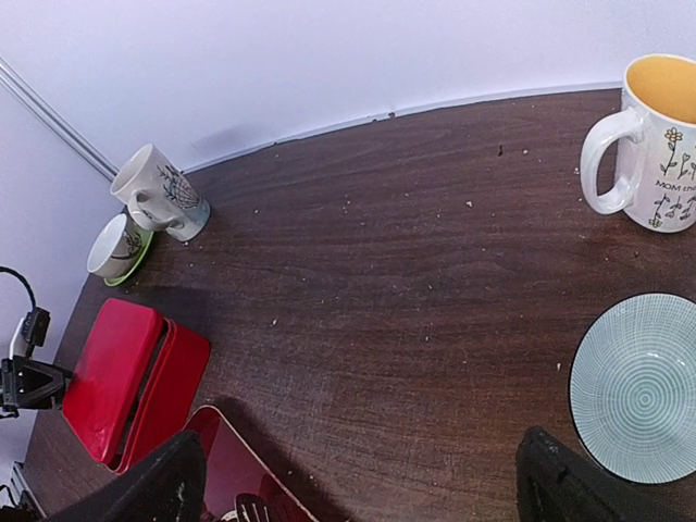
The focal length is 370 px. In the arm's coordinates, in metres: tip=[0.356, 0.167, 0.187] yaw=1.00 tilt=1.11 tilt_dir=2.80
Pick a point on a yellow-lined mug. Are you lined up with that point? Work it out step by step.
Yellow-lined mug: pixel (654, 127)
Going straight down, the gripper lands at: (466, 472)
Gap right in the picture ~ 0.178 m
Gap up in the picture ~ 0.151 m
Picture right, in the arm's axes = (cos(yaw), sin(yaw)) = (cos(1.00), sin(1.00)) = (0.540, 0.841)
Picture up, in the arm's axes = (-sin(yaw), cos(yaw)) = (-0.841, 0.540)
Move = gap right * picture right + gap up * picture up = 0.178 * (0.540, 0.841) + 0.151 * (-0.841, 0.540) = (-0.031, 0.231) m
Goal = tip + move = (0.356, 0.167) + (-0.031, 0.231) = (0.325, 0.398) m
Distance to move = sqrt((-0.031)**2 + 0.231**2) = 0.233 m
Lined up (within 0.02 m)? 0.233 >= 0.02, so no
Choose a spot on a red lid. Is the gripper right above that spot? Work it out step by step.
Red lid: pixel (120, 347)
Going straight down, the gripper lands at: (466, 472)
Gap right in the picture ~ -0.336 m
Gap up in the picture ~ 0.122 m
Picture right, in the arm's axes = (cos(yaw), sin(yaw)) = (cos(1.00), sin(1.00)) = (0.540, 0.841)
Picture up, in the arm's axes = (-sin(yaw), cos(yaw)) = (-0.841, 0.540)
Move = gap right * picture right + gap up * picture up = -0.336 * (0.540, 0.841) + 0.122 * (-0.841, 0.540) = (-0.284, -0.217) m
Goal = tip + move = (0.356, 0.167) + (-0.284, -0.217) = (0.072, -0.050) m
Distance to move = sqrt((-0.284)**2 + (-0.217)**2) = 0.357 m
Lined up (within 0.02 m)? 0.357 >= 0.02, so no
